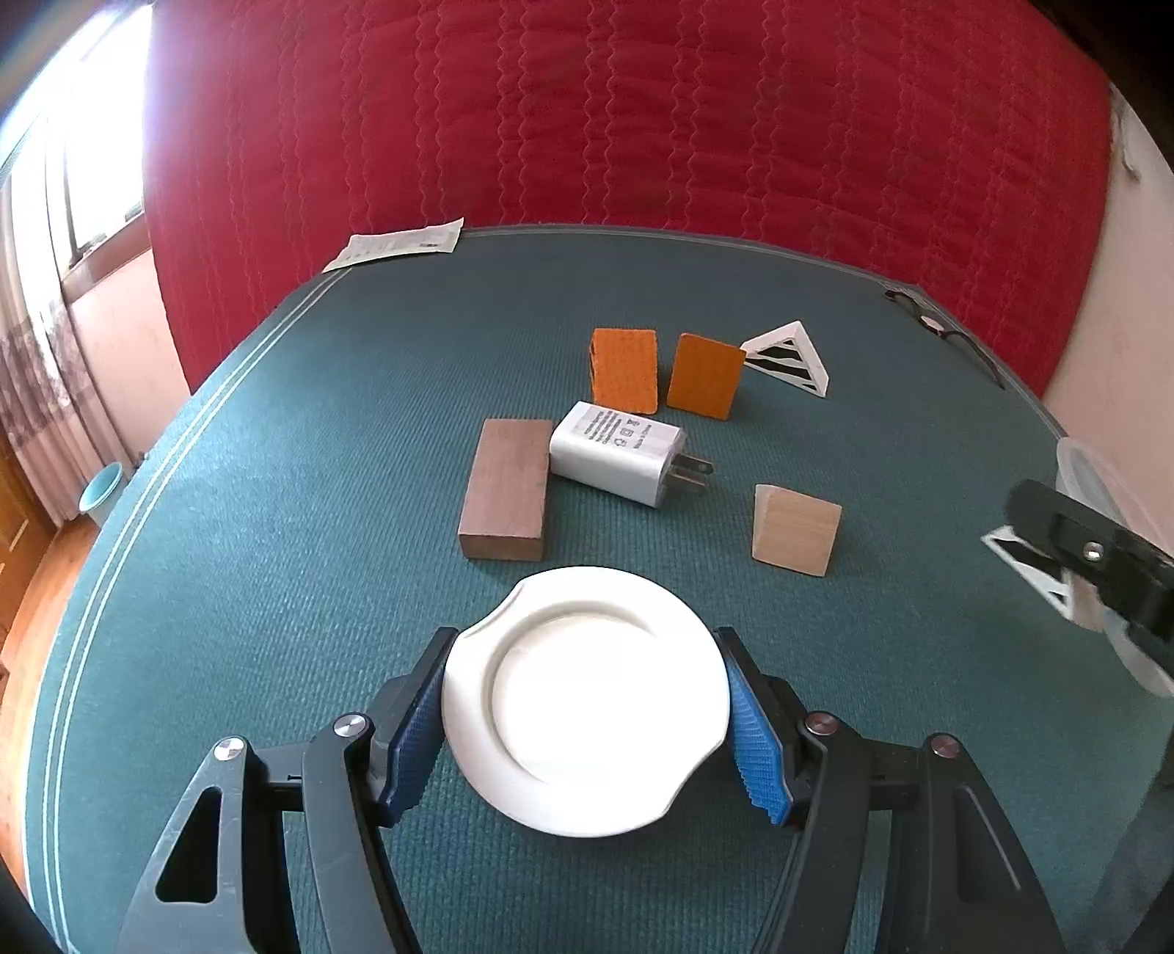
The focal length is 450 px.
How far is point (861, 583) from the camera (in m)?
0.145
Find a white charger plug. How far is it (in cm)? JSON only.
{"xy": [605, 448], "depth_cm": 15.4}
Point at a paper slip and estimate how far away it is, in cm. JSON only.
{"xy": [434, 236], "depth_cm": 39.0}
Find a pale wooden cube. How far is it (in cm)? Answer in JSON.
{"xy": [797, 528], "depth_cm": 14.7}
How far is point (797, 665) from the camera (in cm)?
12.5
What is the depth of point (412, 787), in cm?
7.0
